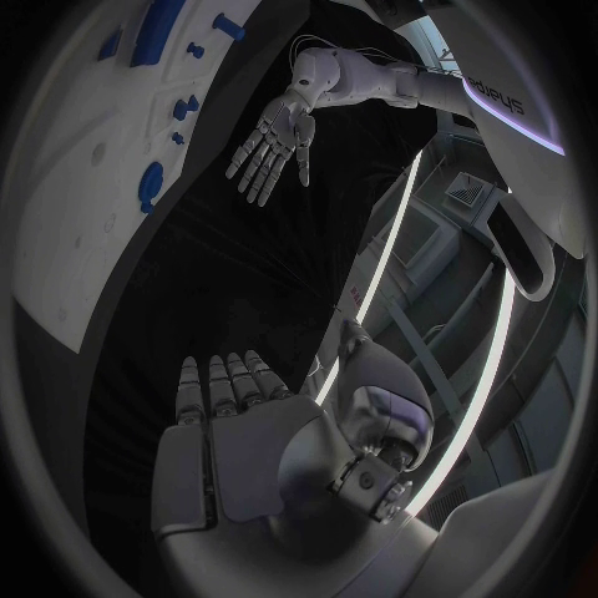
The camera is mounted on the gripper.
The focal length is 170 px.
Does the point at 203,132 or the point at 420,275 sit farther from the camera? the point at 420,275
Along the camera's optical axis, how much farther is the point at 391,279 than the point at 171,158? around 77.1 inches
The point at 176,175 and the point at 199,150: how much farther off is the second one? around 2.4 inches
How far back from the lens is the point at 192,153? around 12.7 inches
